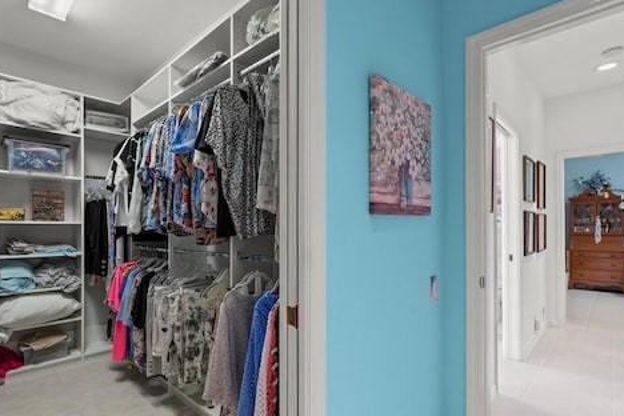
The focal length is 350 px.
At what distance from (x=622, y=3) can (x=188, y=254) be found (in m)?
2.58

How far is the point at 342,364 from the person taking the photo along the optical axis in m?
1.17

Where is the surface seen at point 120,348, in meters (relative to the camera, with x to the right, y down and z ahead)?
(-1.41, 1.04, 2.33)

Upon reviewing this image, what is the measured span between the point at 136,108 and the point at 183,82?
96 cm

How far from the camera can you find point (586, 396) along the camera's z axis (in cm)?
264

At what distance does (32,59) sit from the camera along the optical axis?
2902 millimetres

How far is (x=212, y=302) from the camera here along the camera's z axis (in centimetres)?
195

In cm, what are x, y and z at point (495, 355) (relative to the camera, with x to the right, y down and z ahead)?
(123, 102, 247)

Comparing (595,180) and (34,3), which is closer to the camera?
(34,3)

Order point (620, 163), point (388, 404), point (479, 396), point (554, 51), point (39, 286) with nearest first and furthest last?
point (388, 404), point (479, 396), point (39, 286), point (554, 51), point (620, 163)

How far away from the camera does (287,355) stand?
3.64 feet

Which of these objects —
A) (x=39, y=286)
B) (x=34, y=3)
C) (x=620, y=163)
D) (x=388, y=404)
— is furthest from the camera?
(x=620, y=163)

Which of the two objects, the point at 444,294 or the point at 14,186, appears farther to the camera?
the point at 14,186

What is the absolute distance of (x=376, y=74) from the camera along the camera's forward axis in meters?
1.38

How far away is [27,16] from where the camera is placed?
2.40 metres

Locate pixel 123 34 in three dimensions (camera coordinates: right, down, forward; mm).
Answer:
(-1505, -1371, 2674)

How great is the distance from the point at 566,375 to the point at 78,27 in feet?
15.6

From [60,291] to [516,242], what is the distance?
403 cm

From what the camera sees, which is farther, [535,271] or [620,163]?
[620,163]

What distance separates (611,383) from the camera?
289cm

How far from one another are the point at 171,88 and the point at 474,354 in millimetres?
2584

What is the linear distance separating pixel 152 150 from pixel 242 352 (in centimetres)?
141

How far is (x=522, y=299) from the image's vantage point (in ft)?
10.9
